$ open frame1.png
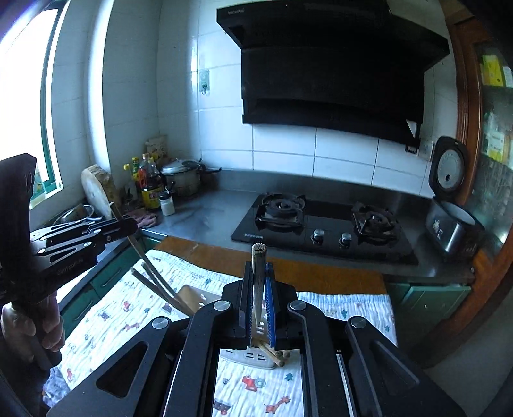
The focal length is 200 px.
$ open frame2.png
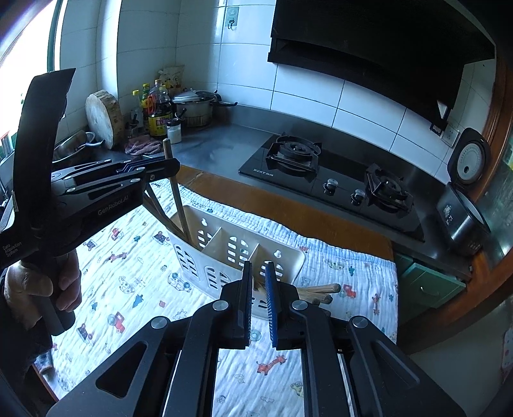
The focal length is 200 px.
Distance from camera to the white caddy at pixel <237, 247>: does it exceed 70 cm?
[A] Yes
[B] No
[B] No
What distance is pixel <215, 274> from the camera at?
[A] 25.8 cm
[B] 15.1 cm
[A] 25.8 cm
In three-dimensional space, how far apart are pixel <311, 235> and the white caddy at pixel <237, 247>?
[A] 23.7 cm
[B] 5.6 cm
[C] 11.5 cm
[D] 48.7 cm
[A] 23.7 cm
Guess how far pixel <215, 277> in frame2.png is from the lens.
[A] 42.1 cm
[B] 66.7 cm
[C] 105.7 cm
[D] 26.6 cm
[D] 26.6 cm
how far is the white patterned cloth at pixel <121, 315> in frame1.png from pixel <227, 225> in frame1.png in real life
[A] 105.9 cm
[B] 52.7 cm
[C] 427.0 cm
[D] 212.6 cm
[B] 52.7 cm
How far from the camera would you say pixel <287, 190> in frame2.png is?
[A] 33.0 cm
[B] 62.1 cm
[B] 62.1 cm
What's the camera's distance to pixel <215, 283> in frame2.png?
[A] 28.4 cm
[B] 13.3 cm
[A] 28.4 cm
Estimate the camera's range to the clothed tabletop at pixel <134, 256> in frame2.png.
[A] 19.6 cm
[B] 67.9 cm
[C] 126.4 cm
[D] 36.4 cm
[D] 36.4 cm
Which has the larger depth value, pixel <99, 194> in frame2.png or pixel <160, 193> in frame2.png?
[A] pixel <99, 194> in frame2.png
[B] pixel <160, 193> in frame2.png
[B] pixel <160, 193> in frame2.png
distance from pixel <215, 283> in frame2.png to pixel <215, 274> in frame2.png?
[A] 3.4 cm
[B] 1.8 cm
[A] 3.4 cm
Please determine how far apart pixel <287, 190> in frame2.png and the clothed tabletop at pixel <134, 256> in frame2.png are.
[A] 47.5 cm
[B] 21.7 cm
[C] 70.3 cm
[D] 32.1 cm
[A] 47.5 cm
